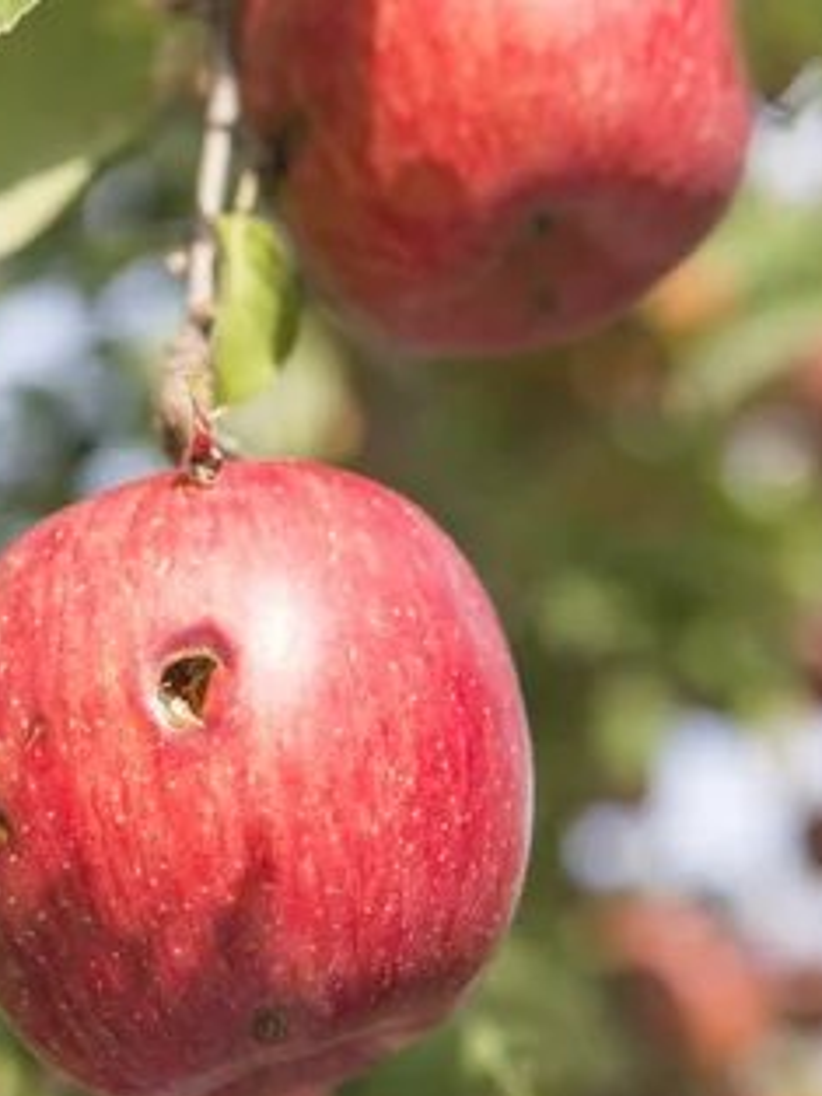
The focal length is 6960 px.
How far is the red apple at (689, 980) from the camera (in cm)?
239.1
